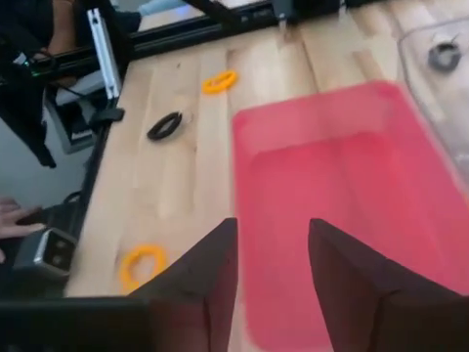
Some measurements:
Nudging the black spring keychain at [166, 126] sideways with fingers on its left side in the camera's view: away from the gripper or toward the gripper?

toward the gripper

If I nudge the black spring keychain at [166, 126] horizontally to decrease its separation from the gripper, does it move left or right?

right

